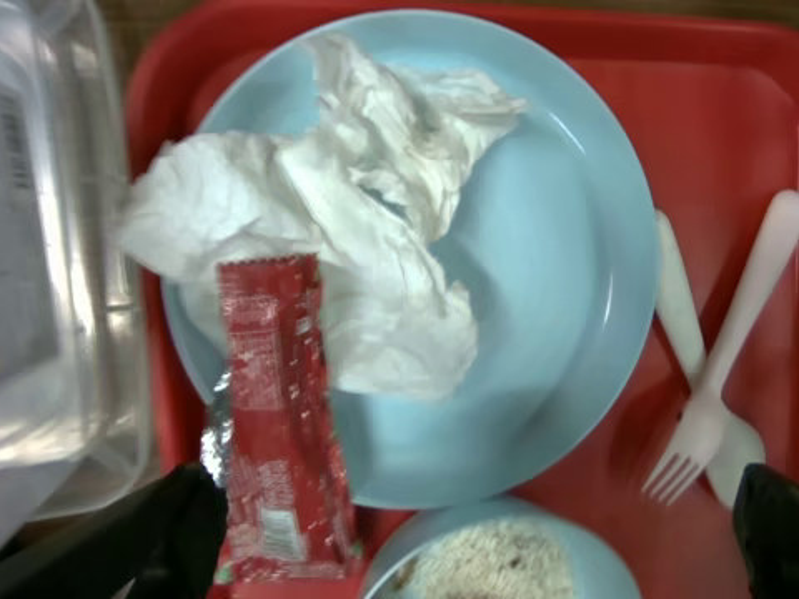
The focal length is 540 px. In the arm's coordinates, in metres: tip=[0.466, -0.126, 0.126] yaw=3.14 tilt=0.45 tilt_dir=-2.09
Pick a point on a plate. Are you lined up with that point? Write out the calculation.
Plate: pixel (528, 250)
Going straight down, the gripper lands at: (412, 375)
Offset right in the picture ~ 0.051 m
Offset up in the picture ~ 0.045 m
Picture right, in the arm's axes = (cos(yaw), sin(yaw)) = (cos(3.14), sin(3.14)) = (-1.000, 0.002)
Picture up, in the arm's axes = (-sin(yaw), cos(yaw)) = (-0.002, -1.000)
Move = offset right * picture right + offset up * picture up = 0.051 * (-1.000, 0.002) + 0.045 * (-0.002, -1.000) = (-0.051, -0.045) m
New position = tip + move = (0.466, -0.126) + (-0.051, -0.045) = (0.415, -0.171) m
Distance to move = sqrt((-0.051)**2 + (-0.045)**2) = 0.068 m
Lined up (within 0.02 m)? 0.068 >= 0.02, so no
